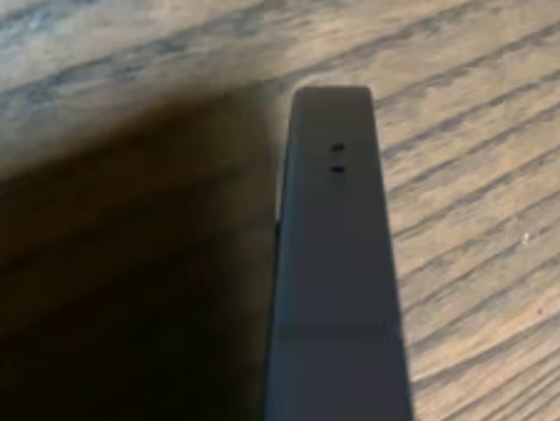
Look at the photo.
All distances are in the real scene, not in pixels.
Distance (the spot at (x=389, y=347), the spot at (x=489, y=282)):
8 centimetres.
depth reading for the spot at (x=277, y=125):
10 centimetres.
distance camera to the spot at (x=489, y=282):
14 centimetres.
